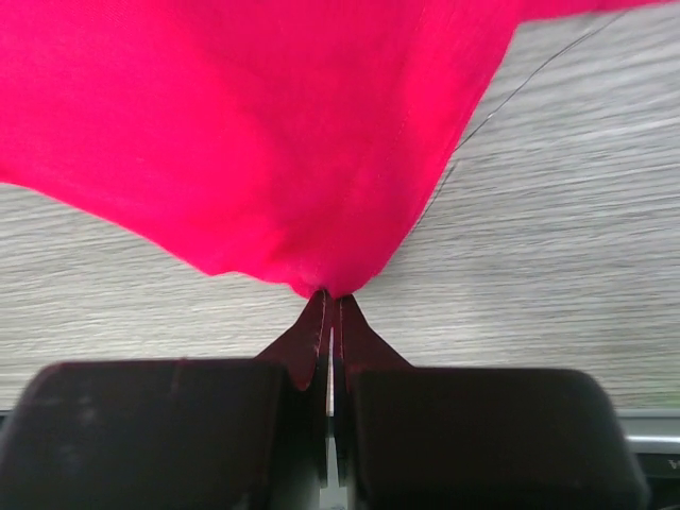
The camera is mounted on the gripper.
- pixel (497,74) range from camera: 4.3 inches
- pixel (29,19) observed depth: 4.7 inches
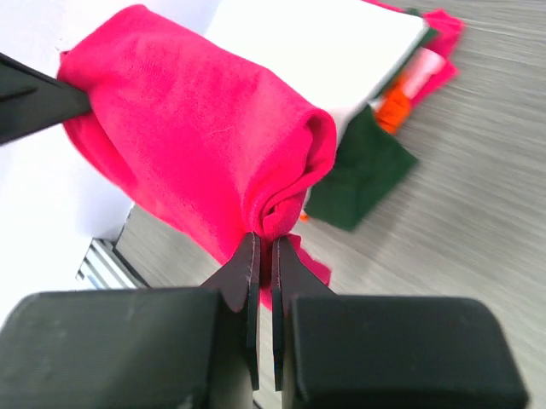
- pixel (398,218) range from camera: 13.7 inches
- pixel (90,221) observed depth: 23.5 inches
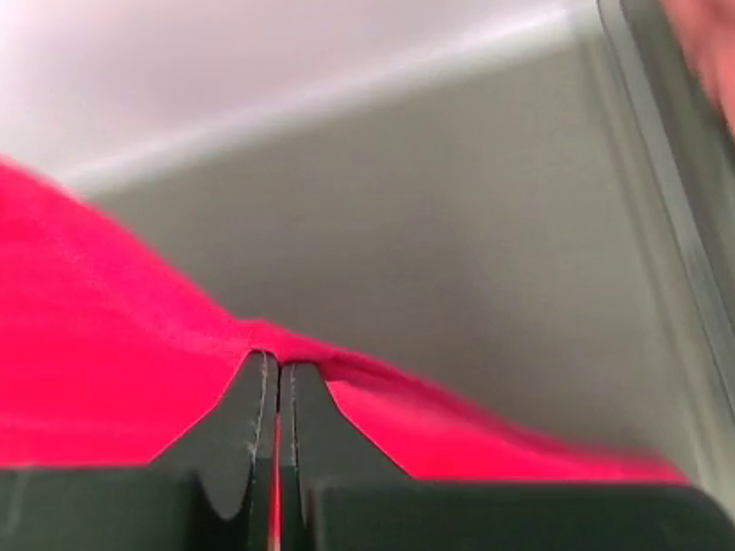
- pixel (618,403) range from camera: 19.5 inches
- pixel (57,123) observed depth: 28.0 inches
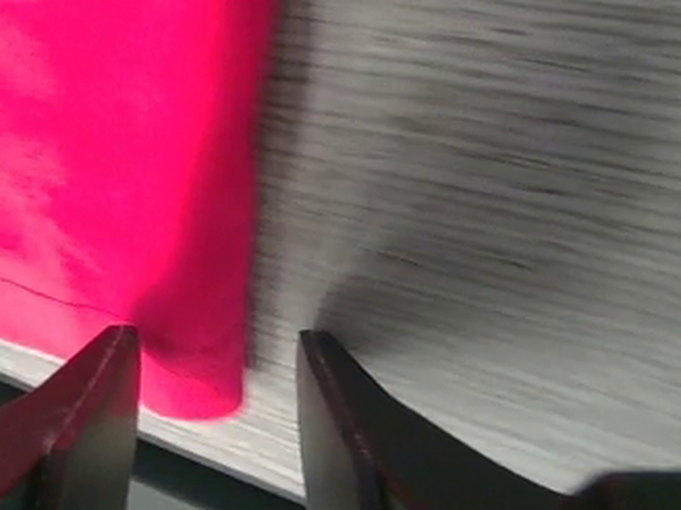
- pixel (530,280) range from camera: 4.9 inches
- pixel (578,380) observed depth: 5.2 inches
